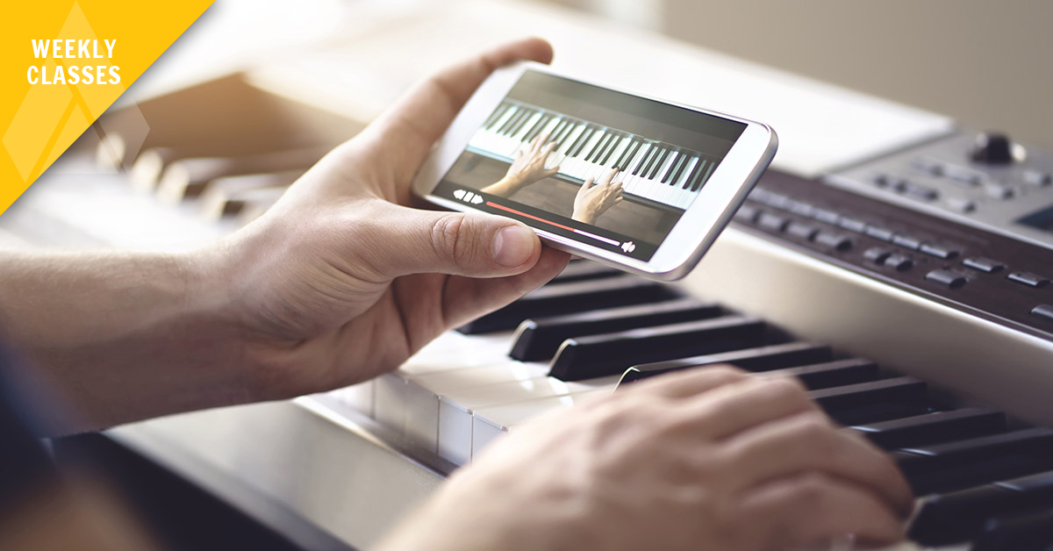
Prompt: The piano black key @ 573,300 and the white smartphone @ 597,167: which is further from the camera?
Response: the piano black key

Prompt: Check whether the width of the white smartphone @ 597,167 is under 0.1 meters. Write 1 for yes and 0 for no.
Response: 1

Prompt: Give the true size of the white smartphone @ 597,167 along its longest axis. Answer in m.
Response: 0.111 meters

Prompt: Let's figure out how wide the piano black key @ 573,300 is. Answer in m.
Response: 0.012 meters

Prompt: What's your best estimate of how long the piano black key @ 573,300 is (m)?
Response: 0.091 meters

